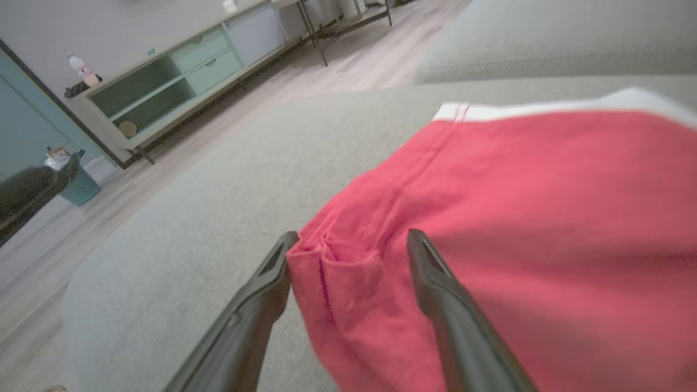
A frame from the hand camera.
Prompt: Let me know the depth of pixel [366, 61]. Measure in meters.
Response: 1.687 meters

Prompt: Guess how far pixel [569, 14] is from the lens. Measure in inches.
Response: 14.6 inches

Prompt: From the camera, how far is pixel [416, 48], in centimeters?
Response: 155.2 centimeters

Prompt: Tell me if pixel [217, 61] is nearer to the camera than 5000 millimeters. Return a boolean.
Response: True

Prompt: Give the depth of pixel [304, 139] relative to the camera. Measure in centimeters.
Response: 32.2 centimeters

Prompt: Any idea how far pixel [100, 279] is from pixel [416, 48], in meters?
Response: 1.777 meters

